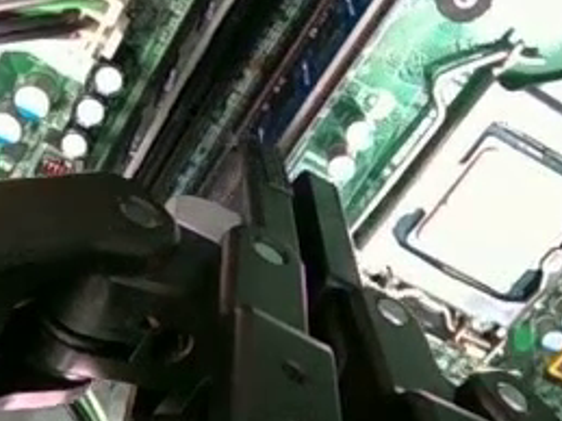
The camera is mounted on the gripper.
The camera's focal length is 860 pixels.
- pixel (x=547, y=131) z-depth: 19.6 centimeters
- camera range to pixel (x=400, y=189): 20.4 centimeters
- range to pixel (x=144, y=85): 18.5 centimeters
